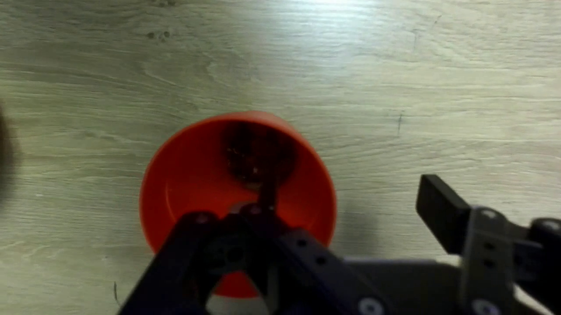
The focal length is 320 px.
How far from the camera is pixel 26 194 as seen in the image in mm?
270

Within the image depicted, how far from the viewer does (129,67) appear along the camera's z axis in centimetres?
24.5

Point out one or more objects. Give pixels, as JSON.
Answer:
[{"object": "cup", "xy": [193, 184]}]

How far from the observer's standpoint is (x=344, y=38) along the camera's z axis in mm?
240

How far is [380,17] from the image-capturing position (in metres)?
0.237

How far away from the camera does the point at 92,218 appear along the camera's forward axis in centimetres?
27.5

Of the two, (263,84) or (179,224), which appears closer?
(179,224)

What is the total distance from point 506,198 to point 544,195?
0.101 feet

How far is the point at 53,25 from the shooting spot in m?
0.238

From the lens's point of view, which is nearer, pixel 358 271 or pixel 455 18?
pixel 358 271

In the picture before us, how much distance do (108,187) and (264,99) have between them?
15.0 cm

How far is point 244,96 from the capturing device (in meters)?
0.251

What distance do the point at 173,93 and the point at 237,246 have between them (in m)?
0.173

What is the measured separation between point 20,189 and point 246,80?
0.210m

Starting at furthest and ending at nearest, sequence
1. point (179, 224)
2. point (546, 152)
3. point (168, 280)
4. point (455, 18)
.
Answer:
point (546, 152) > point (455, 18) > point (179, 224) > point (168, 280)

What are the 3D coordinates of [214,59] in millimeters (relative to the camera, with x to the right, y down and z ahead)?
(-52, -75, 244)

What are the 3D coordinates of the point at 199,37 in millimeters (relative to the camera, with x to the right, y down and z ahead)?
(-63, -90, 240)

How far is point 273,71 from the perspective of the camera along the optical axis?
0.807 ft
